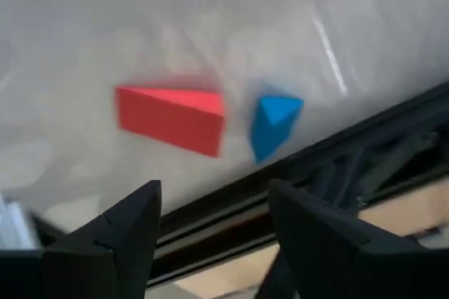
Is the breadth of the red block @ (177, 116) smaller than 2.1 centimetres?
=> no
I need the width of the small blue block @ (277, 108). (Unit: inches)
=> 0.9 inches, roughly.
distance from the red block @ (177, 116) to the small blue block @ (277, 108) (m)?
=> Approximately 0.059 metres.
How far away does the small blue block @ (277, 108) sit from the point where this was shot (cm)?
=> I'd say 15.8 centimetres.
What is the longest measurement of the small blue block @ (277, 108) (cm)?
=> Probably 4.1 centimetres.
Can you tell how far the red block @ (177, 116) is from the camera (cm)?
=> About 15.8 centimetres.
